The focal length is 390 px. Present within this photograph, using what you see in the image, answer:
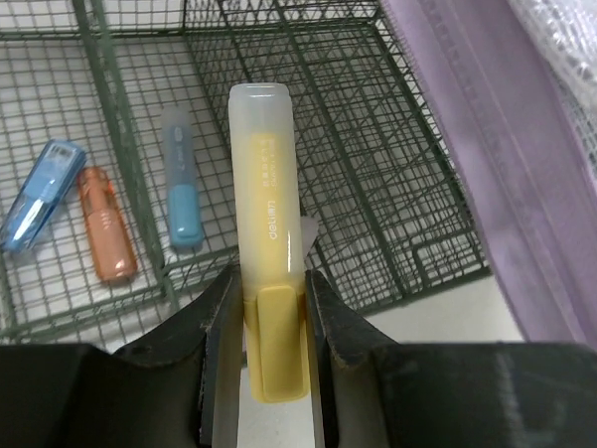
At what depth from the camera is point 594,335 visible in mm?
77

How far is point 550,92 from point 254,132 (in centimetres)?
9.3

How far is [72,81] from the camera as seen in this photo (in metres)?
0.310

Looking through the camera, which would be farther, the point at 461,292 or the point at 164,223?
the point at 461,292

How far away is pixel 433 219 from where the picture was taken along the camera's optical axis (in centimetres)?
38.0

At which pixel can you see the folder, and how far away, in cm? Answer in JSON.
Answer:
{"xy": [490, 159], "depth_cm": 8.6}

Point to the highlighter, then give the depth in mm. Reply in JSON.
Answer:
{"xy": [261, 220], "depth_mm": 139}

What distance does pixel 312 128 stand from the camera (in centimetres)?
37.1

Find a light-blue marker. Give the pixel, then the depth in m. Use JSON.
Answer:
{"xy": [183, 193], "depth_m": 0.289}

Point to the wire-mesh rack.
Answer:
(371, 140)

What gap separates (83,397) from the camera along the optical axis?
38 mm

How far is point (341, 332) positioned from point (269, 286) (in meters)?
0.056

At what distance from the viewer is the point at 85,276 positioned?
263 millimetres

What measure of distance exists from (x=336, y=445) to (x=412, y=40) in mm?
87

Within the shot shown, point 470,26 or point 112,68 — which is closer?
point 470,26

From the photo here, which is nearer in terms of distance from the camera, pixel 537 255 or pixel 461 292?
pixel 537 255

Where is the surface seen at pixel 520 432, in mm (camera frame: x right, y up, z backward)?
(17, -16, -29)

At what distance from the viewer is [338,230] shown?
341 millimetres

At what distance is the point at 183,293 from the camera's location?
27.9cm

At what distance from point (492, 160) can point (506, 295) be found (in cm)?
3.1

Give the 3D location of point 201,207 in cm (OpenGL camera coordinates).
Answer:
(-7.8, 1.3, -30.9)
